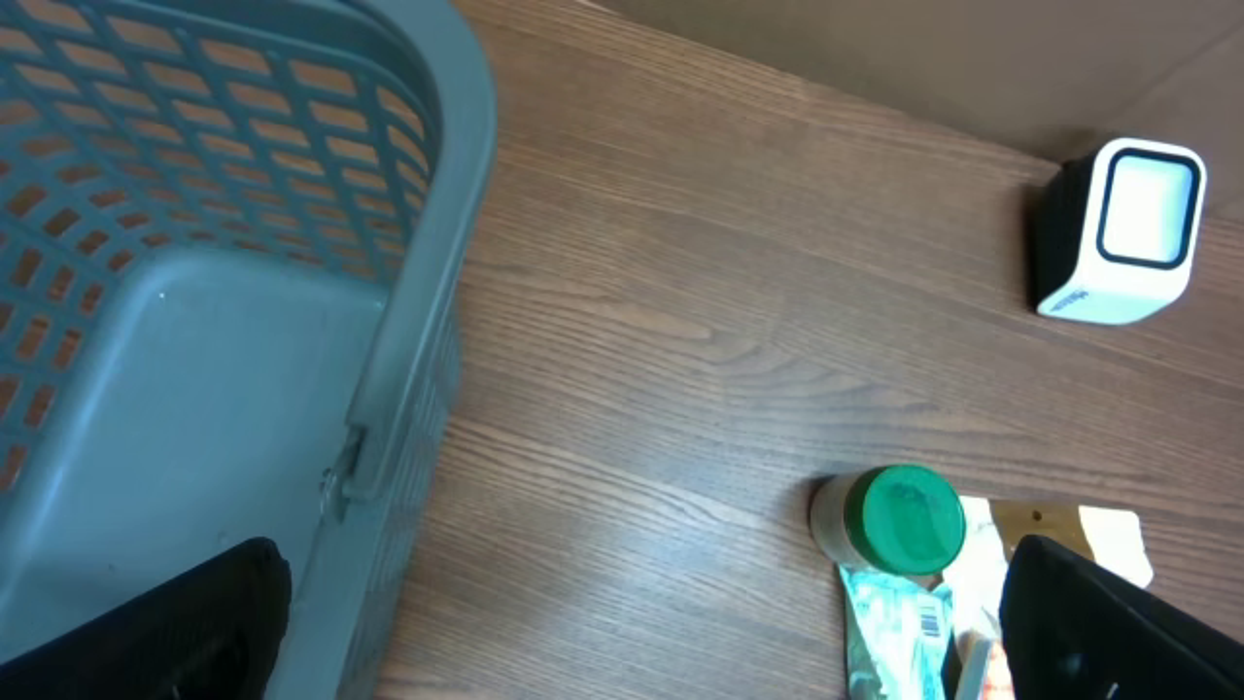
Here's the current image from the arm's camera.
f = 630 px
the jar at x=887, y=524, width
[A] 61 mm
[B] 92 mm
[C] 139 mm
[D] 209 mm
A
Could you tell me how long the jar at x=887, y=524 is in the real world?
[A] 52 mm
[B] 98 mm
B
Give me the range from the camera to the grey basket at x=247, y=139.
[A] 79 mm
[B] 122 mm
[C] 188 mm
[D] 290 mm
D
